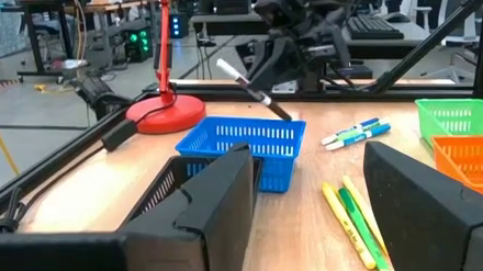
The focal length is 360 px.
what's the in-plane offset to the green marker at column 351, row 209 from the tool tip's line
Answer: 7.7 cm right and 20.1 cm down
How much space is there between your fingertips and the black tray at column 183, row 167?
Answer: ~33.6 cm
I'm aiming for the blue tray at column 273, row 136: left or right from here?
Answer: left
Quick check: fingertips to the green marker at column 351, row 209, along the approach axis, how far?
Answer: ~23.1 cm
